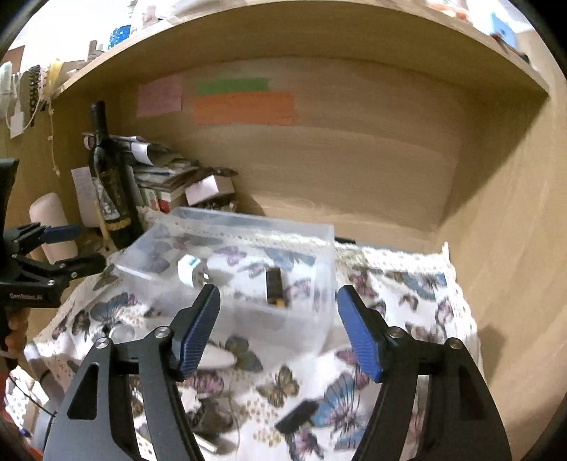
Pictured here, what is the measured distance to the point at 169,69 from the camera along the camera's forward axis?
0.300 meters

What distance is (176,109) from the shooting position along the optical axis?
37.4 cm

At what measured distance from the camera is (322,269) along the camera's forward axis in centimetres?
33.6

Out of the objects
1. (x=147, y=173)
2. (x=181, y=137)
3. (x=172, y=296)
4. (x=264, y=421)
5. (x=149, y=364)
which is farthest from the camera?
(x=181, y=137)

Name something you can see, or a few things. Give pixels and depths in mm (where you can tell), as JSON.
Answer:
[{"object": "butterfly cloth", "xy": [408, 284], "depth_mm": 304}, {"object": "dark wine bottle", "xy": [110, 184], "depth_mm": 290}, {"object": "clear plastic bin", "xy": [319, 234]}, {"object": "black-and-gold lighter", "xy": [275, 287], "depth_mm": 285}]

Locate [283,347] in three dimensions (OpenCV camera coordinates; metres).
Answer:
(0.006, 0.125, 0.222)

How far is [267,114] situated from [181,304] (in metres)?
0.331

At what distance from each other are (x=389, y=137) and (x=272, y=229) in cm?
25.3

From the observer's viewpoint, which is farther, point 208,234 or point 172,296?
point 208,234

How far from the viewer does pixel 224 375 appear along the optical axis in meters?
0.189

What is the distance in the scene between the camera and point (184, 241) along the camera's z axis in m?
0.376

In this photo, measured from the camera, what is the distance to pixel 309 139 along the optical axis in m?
0.353

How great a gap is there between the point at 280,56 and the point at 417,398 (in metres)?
0.500

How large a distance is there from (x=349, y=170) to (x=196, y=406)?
0.408 meters

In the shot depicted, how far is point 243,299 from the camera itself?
0.279 metres

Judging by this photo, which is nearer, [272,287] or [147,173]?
[272,287]

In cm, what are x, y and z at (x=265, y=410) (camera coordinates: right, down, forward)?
(-1.1, 16.7, 16.0)

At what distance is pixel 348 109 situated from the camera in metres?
0.307
